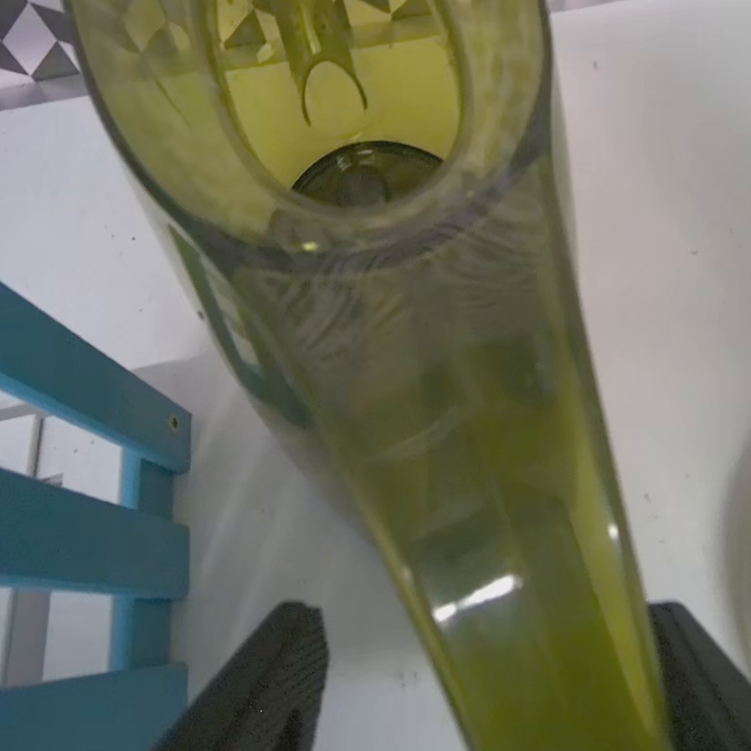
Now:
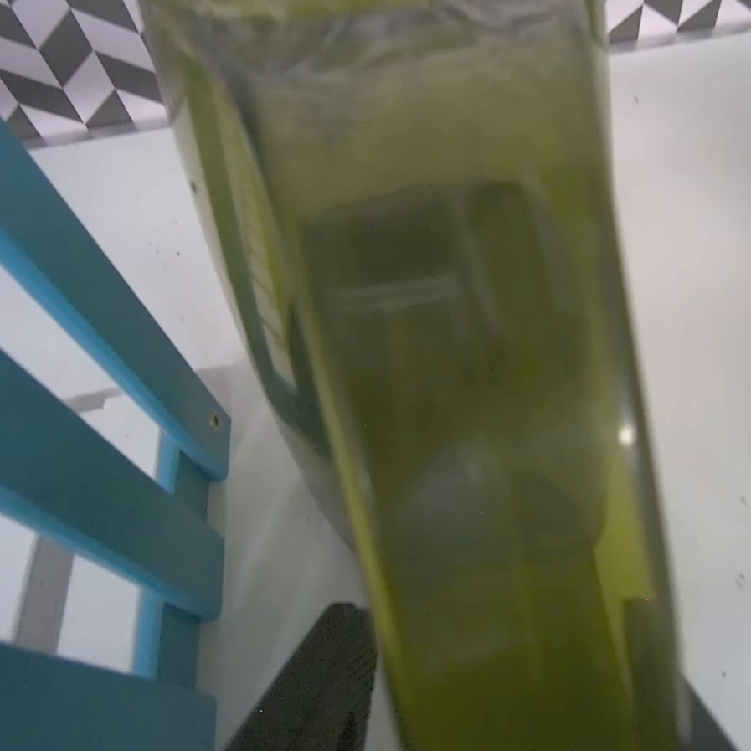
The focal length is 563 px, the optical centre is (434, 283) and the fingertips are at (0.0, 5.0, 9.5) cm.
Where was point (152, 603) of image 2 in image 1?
[124, 603]
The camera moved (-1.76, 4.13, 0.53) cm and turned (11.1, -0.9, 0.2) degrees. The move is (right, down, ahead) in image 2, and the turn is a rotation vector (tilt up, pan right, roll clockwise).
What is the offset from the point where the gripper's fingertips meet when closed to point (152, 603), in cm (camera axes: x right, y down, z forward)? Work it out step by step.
In image 1: (124, 603)
Lens distortion: small
Without the rotation = (124, 603) rotated by (-11.1, 0.9, -0.2) degrees = (93, 765)
Disparity in y = 765 - 603 = 162 px
Pixels from centre = 765 - 283 = 482 px
Depth = (focal length * move down - pixels from centre * move ahead) / disparity = (563 * 4.13 - 482 * 0.53) / 162 = (2325.19 - 255.46) / 162 = 2069.73 / 162 = 12.8 cm
Right of the camera ~ -6.5 cm
Down from the camera ~ 6.8 cm
Offset = (right, down, depth) - fingertips = (-6.5, 6.8, 12.8) - (0.0, 5.0, 9.5) = (-6.5, 1.8, 3.3) cm
Between the fingers? no
